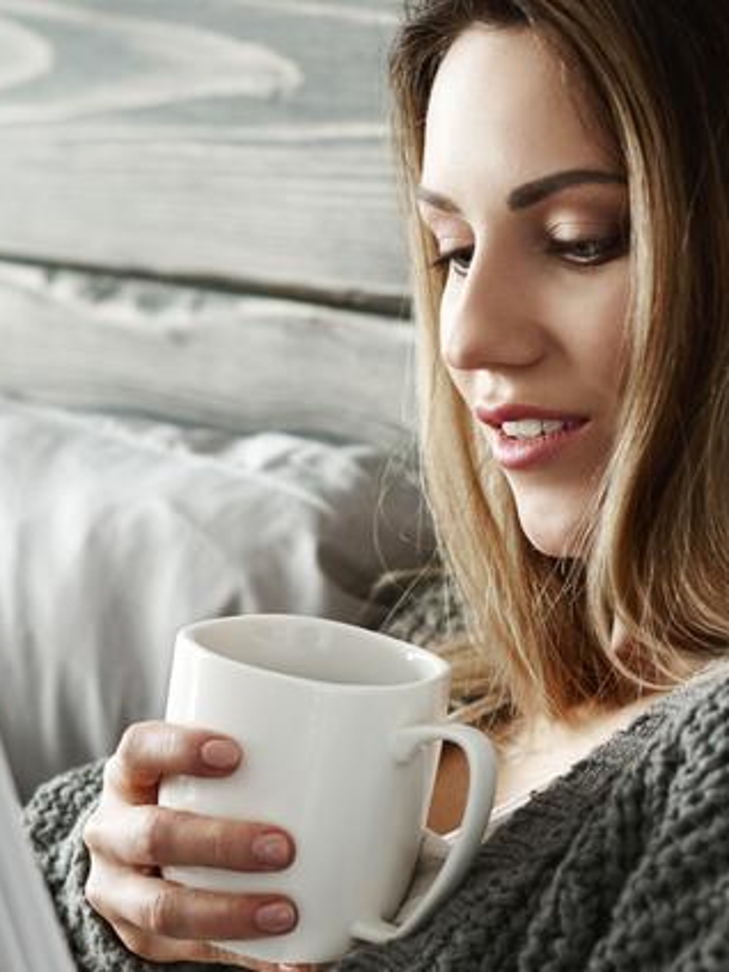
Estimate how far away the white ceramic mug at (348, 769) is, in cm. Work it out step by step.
Endpoints: (322, 618), (322, 964)
True size ≈ 13.7 cm
Size in the image = 964 - 618 = 346 px
Focal length ≈ 1690 px
Depth = focal length · true size / size in the image = 1690 · 13.7 / 346 = 66.9 cm
